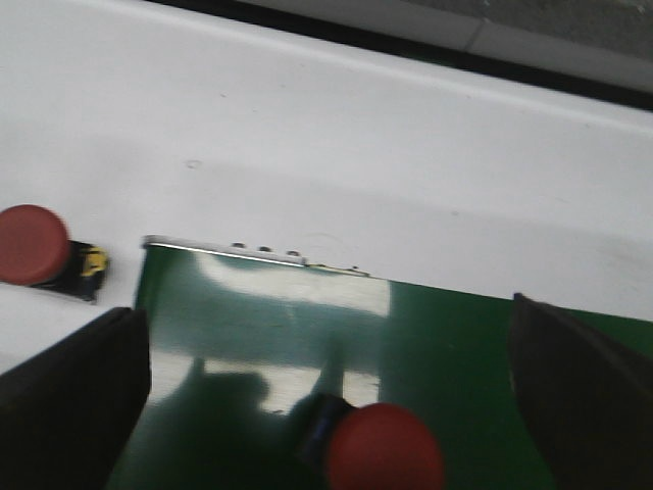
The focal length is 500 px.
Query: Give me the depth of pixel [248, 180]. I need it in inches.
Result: 13.1 inches
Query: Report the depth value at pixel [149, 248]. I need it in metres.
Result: 0.246 metres
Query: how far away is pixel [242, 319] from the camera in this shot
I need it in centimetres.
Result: 24.0 centimetres
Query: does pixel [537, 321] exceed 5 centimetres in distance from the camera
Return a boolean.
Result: true
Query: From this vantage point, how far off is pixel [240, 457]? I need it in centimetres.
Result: 22.2 centimetres
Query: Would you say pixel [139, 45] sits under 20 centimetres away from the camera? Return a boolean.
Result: false
